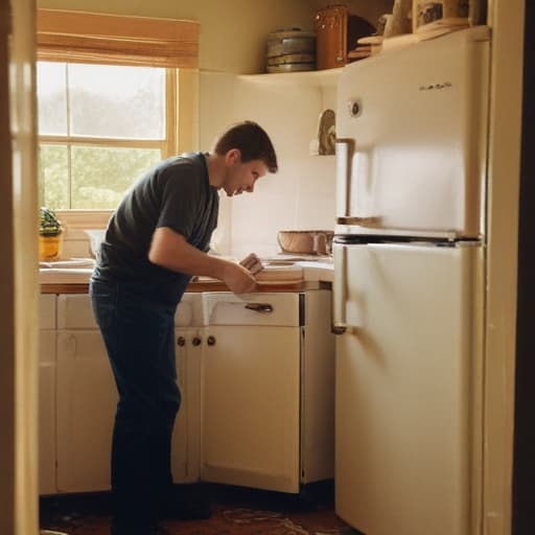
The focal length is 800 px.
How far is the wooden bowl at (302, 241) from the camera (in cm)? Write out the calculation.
Edges: (277, 241), (332, 241)
Actual size ≈ 22.1 cm
Apparent size = 332 - 277 = 55 px
Depth = focal length × actual size / apparent size = 800 × 22.1 / 55 = 321.5 cm
